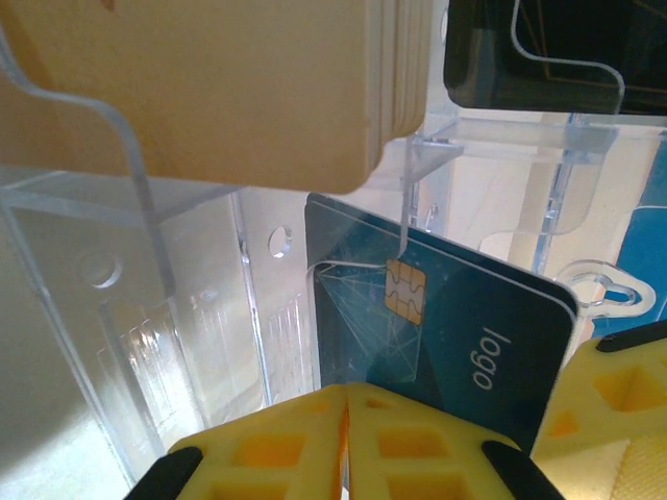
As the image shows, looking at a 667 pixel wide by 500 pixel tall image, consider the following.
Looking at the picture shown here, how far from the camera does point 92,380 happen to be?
0.261 feet

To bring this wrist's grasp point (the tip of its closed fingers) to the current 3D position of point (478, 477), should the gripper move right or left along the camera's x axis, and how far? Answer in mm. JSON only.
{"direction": "right", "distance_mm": 18}

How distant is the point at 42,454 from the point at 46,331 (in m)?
0.025

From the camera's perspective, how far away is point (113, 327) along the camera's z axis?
3.15 inches

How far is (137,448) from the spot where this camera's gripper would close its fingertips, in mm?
48

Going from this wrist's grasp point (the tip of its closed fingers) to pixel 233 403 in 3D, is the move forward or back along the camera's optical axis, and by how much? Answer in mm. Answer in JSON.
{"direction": "forward", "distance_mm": 27}

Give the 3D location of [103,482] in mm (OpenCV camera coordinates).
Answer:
(-50, 51, 88)

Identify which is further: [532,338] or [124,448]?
[124,448]

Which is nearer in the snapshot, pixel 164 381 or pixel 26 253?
pixel 26 253

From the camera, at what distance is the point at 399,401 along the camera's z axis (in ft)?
0.258

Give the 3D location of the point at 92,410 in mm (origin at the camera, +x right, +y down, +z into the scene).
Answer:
(-49, 33, 82)

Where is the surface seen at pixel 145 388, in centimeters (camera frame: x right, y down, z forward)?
(-4.2, 3.1, 9.2)

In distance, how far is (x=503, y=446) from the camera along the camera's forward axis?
6.2 centimetres

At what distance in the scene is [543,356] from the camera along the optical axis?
60mm

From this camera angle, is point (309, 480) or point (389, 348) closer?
point (309, 480)

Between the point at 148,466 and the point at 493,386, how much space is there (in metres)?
0.084

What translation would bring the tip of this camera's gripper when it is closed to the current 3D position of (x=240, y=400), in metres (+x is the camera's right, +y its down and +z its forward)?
(-0.030, 0.011, 0.029)

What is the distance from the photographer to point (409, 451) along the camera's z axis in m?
0.071

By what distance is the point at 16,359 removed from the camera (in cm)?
6.7

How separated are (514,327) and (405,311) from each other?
19 millimetres

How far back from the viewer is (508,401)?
65 millimetres

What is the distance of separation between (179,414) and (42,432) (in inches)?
1.31

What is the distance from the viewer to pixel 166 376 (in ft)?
0.314

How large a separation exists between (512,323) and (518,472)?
0.020 metres
